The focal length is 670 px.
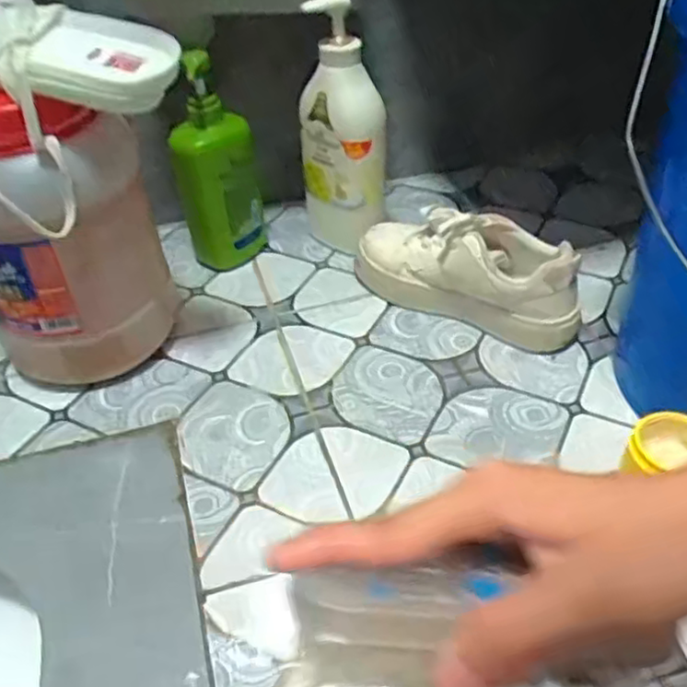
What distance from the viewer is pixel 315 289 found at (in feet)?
2.537

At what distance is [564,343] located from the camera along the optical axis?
26.63 inches

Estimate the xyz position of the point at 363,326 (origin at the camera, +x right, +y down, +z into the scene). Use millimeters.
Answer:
(21, -18, 721)

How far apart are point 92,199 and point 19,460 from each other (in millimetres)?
248

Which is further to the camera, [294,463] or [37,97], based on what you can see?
[294,463]

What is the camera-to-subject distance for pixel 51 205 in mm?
518

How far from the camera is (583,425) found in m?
0.603

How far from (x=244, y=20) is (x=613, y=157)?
0.558 metres

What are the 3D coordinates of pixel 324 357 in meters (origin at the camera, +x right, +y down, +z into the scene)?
(-0.019, 0.015, 0.692)

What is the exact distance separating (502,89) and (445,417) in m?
0.625

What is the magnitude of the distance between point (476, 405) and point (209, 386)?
0.259m

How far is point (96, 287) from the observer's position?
582mm

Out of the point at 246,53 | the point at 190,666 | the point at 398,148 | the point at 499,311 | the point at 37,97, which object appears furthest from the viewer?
the point at 398,148

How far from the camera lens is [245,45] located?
742 millimetres

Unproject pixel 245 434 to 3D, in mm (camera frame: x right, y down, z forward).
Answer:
(-90, 83, 615)

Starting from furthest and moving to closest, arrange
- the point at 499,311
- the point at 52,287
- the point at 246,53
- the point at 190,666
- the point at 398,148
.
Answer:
the point at 398,148
the point at 246,53
the point at 499,311
the point at 52,287
the point at 190,666

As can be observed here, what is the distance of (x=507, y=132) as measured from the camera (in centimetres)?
108.4

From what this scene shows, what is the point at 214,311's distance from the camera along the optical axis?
747 mm

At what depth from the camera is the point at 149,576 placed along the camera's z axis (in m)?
0.510

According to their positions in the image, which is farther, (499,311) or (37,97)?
(499,311)

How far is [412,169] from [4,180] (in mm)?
647

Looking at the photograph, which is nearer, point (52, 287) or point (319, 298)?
point (52, 287)

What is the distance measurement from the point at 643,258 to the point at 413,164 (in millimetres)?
486
